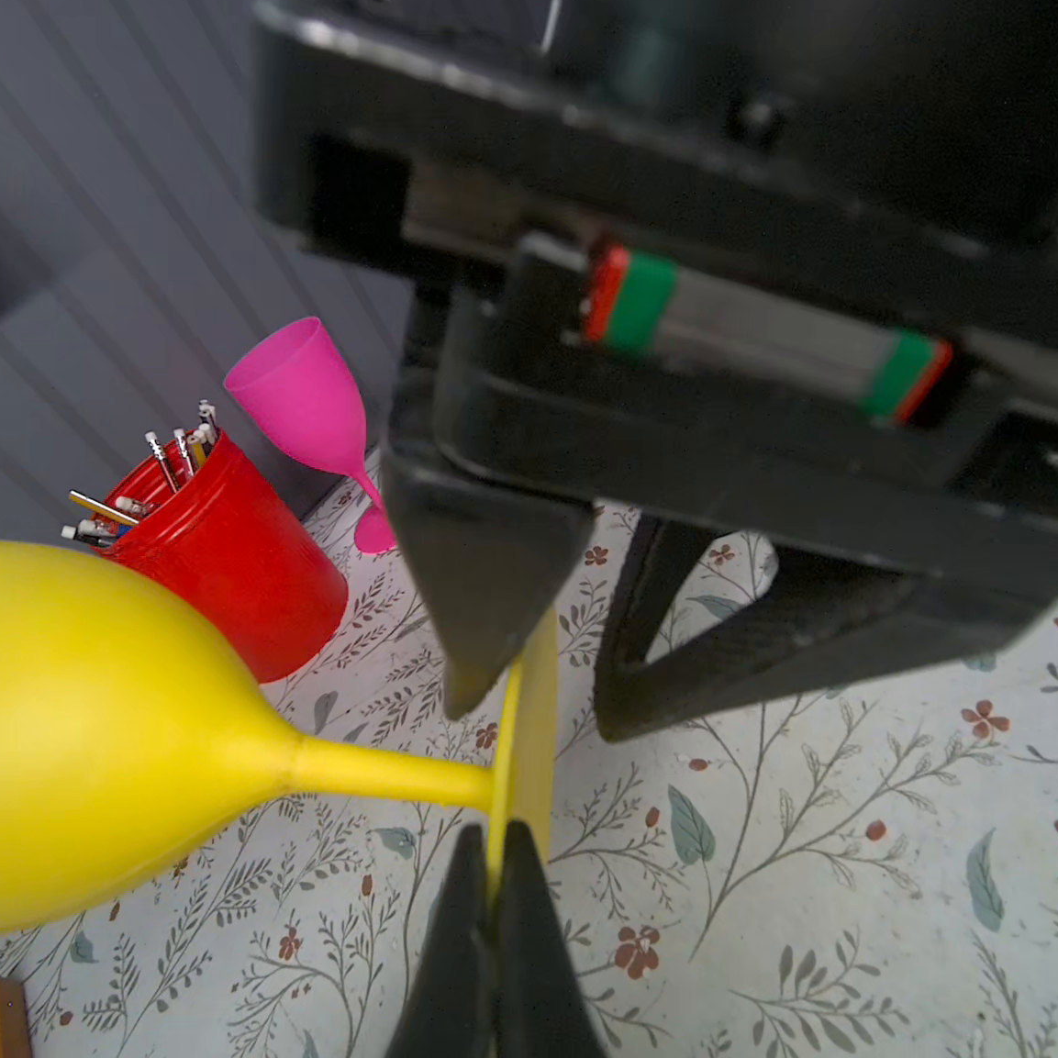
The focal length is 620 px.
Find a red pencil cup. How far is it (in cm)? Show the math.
Position in the image: (225, 547)
Endpoints: (136, 467), (319, 650)
Apparent span = sqrt((319 - 136)**2 + (650 - 467)**2) = 259 px
Actual span ~ 18.4 cm
Depth = focal length * actual span / apparent span = 620 * 18.4 / 259 = 44.0 cm
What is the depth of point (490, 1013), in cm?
6.7
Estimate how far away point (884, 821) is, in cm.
24.1
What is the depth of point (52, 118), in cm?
46.3
